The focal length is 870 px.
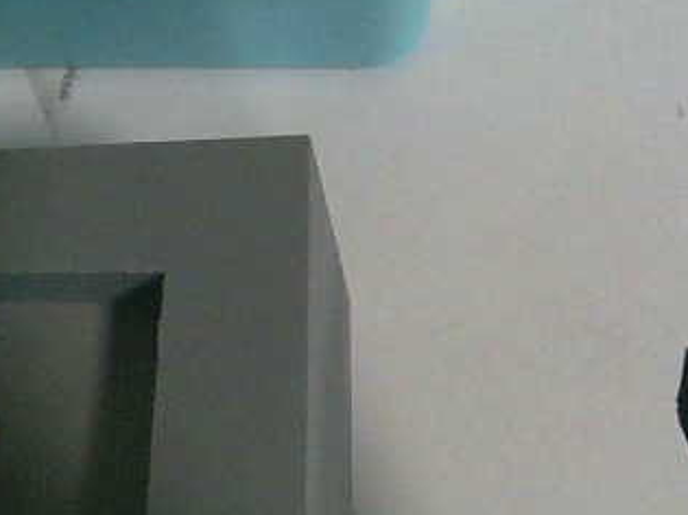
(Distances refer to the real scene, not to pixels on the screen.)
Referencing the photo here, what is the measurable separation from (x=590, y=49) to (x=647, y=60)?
0.013 m

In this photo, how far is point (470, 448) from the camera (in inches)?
7.40

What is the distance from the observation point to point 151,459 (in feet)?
0.357

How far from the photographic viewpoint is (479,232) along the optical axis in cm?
20.3

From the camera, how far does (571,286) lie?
19.8 centimetres

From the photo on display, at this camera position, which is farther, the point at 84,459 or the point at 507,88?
the point at 507,88

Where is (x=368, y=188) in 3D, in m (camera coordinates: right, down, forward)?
(0.005, -0.016, 0.208)

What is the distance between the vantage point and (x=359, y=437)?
18.9 centimetres

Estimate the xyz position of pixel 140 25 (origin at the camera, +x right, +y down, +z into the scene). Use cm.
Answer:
(-4.7, -5.4, 19.6)

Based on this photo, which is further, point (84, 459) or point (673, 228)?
point (673, 228)

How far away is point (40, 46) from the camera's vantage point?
209 millimetres

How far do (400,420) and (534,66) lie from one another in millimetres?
91

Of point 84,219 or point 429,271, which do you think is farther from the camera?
point 429,271

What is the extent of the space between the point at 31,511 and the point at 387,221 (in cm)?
11.1

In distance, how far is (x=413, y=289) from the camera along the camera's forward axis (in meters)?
0.200

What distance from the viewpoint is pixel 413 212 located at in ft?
0.674

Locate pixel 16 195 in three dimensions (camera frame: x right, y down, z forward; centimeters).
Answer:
(-4.8, -0.9, 12.3)

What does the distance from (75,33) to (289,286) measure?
4.67 inches

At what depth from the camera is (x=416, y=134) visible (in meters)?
0.212

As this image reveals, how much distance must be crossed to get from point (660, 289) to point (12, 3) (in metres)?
0.157

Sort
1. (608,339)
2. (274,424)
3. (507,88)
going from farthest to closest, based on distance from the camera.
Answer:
(507,88) > (608,339) > (274,424)

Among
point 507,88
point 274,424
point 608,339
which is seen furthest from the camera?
point 507,88

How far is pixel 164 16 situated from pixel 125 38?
0.017 m
